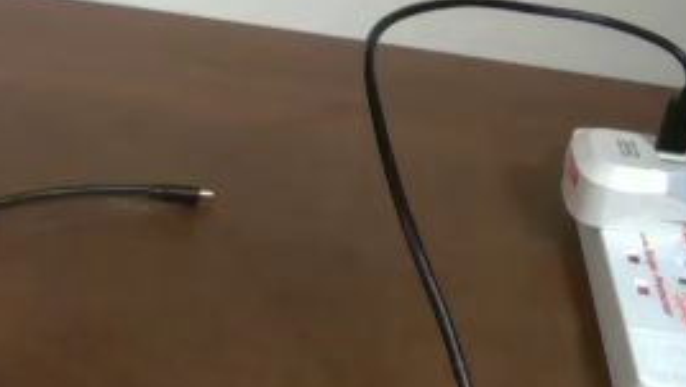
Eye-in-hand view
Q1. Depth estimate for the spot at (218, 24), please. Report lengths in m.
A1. 0.622

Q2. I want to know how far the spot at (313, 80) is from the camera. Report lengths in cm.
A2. 55.9

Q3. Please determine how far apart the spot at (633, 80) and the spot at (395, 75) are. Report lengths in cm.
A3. 18.4

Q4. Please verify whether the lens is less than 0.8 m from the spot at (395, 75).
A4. Yep

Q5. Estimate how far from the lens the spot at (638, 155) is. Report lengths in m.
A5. 0.402

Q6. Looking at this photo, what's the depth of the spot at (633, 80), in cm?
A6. 61.6

